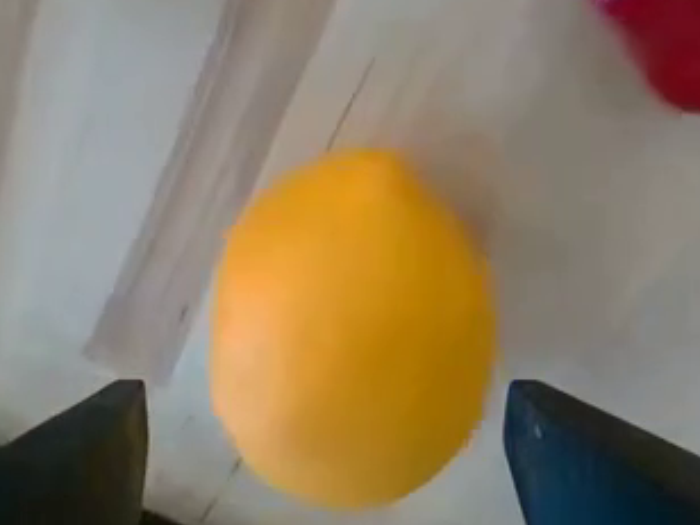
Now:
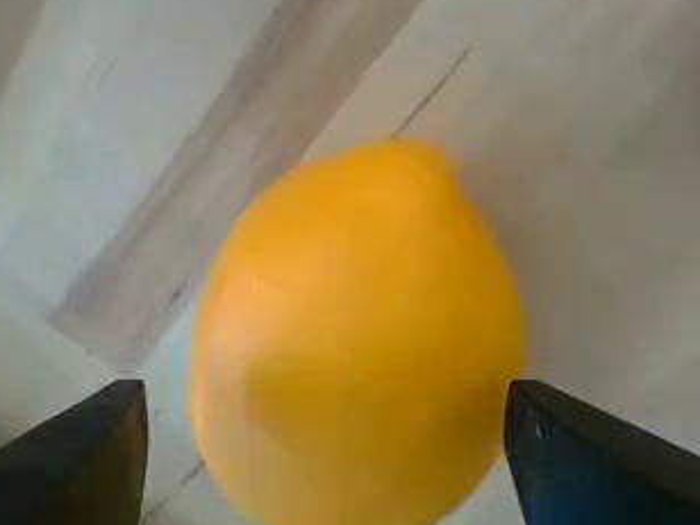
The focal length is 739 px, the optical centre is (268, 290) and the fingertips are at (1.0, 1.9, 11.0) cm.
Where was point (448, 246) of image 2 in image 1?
[408, 231]
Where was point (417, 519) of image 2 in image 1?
[422, 469]
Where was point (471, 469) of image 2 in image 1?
[462, 415]
